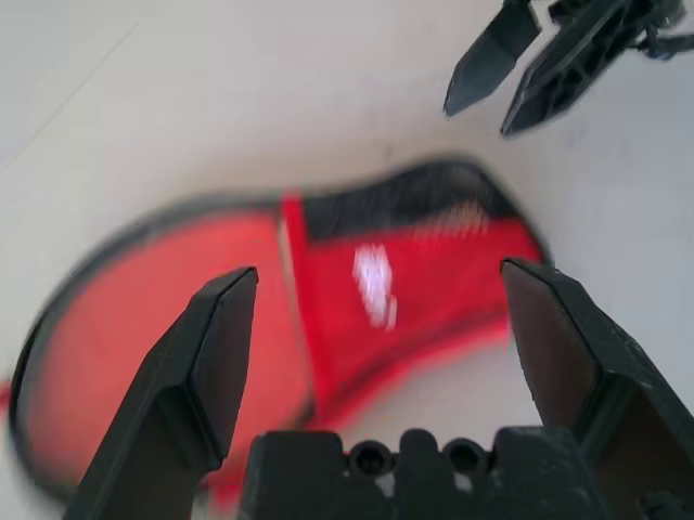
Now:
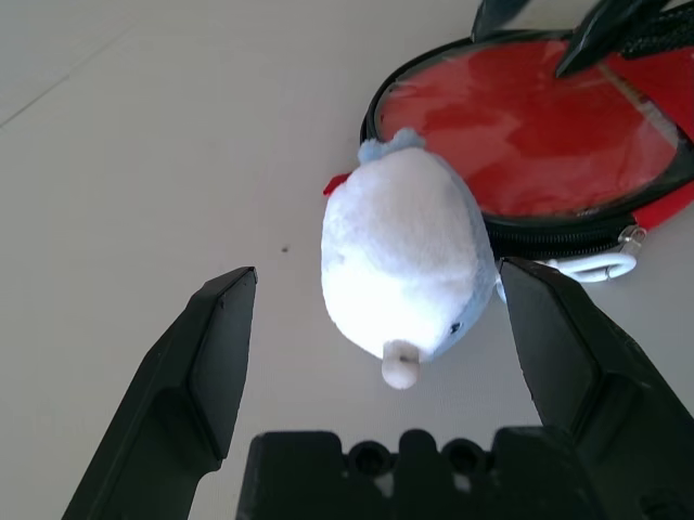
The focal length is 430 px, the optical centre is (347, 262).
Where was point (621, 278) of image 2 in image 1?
hidden
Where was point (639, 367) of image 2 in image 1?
on the gripper
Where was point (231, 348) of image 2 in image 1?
on the gripper
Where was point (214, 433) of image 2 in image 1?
on the gripper
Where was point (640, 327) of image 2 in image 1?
out of view
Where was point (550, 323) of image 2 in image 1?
on the gripper
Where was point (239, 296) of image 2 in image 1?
on the gripper
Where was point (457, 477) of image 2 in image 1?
on the gripper
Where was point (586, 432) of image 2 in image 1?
on the gripper
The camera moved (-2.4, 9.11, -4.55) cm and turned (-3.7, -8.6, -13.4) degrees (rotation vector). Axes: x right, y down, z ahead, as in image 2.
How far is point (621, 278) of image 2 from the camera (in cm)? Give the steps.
Same point in image 1: hidden, so can't triangulate
Depth ≈ 20.2 cm
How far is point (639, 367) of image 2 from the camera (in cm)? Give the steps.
Same point in image 1: it moves with the camera, so can't triangulate
Depth ≈ 7.3 cm
